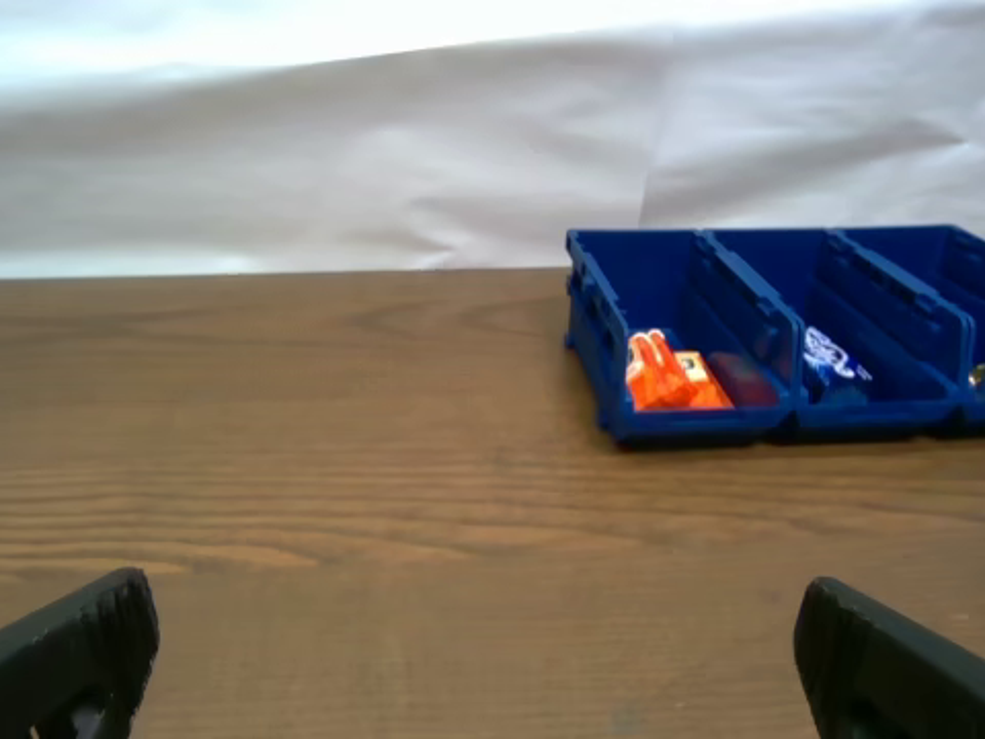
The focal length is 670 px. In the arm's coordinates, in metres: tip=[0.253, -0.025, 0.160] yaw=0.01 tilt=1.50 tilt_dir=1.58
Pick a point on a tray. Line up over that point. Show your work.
Tray: pixel (938, 308)
Where the gripper would land: below the picture
Offset right in the picture ≈ 0.254 m
Offset up in the picture ≈ 0.294 m
Picture right, in the arm's axes = (cos(yaw), sin(yaw)) = (cos(0.01), sin(0.01)) = (1.000, 0.010)
Picture up, in the arm's axes = (-sin(yaw), cos(yaw)) = (-0.010, 1.000)
Move = offset right × picture right + offset up × picture up = 0.254 × (1.000, 0.010) + 0.294 × (-0.010, 1.000) = (0.251, 0.297) m
Target = tip + move = (0.253, -0.025) + (0.251, 0.297) = (0.504, 0.272) m
Length of the move = √(0.251² + 0.297²) = 0.389 m
Lined up already (within 0.02 m)? 0.389 ≥ 0.02, so no
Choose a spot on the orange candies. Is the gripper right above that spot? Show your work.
Orange candies: pixel (672, 378)
Where the gripper would land: below the picture
Offset right in the picture ≈ 0.108 m
Offset up in the picture ≈ 0.277 m
Picture right, in the arm's axes = (cos(yaw), sin(yaw)) = (cos(0.01), sin(0.01)) = (1.000, 0.010)
Picture up, in the arm's axes = (-sin(yaw), cos(yaw)) = (-0.010, 1.000)
Move = offset right × picture right + offset up × picture up = 0.108 × (1.000, 0.010) + 0.277 × (-0.010, 1.000) = (0.105, 0.278) m
Target = tip + move = (0.253, -0.025) + (0.105, 0.278) = (0.358, 0.253) m
Length of the move = √(0.105² + 0.278²) = 0.297 m
Lined up (within 0.02 m)? 0.297 ≥ 0.02, so no
